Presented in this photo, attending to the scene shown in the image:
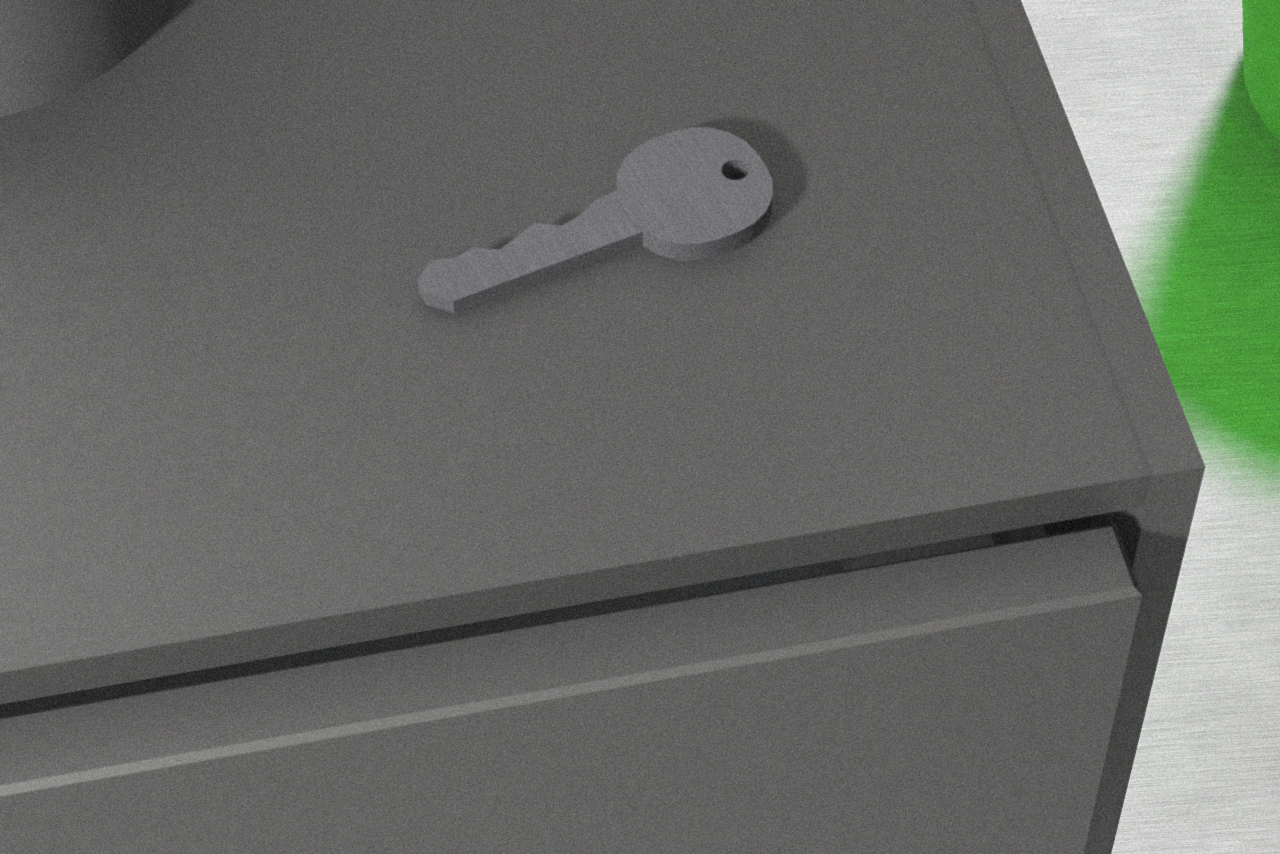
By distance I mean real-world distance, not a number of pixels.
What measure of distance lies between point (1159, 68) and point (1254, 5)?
0.174 feet

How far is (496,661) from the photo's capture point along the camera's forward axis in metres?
0.365

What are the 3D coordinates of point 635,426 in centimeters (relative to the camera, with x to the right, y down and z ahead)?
(-0.1, 0.0, 37.6)

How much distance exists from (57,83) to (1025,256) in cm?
14.7

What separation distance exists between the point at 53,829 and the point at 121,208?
93 mm

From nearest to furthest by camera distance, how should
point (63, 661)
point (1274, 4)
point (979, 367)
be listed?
point (63, 661) → point (979, 367) → point (1274, 4)

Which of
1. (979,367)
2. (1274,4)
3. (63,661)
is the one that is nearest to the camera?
(63,661)

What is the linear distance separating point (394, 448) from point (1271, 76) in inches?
20.14

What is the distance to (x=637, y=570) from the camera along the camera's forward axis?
36.4 centimetres

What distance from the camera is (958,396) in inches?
14.88

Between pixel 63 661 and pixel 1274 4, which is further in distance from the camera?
pixel 1274 4

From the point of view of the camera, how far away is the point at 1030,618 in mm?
369

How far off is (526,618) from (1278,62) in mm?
373

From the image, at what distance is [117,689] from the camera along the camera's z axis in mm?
534

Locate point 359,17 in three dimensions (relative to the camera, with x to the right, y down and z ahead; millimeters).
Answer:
(-43, -63, 425)

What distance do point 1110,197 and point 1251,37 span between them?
6.4cm

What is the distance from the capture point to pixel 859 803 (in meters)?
0.401

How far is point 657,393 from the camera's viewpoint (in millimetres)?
379

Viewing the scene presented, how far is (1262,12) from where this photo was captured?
0.807 m

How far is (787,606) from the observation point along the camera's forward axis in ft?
1.211

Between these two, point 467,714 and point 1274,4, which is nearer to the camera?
point 467,714

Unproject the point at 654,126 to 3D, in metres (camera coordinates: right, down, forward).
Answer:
(0.002, -0.045, 0.410)
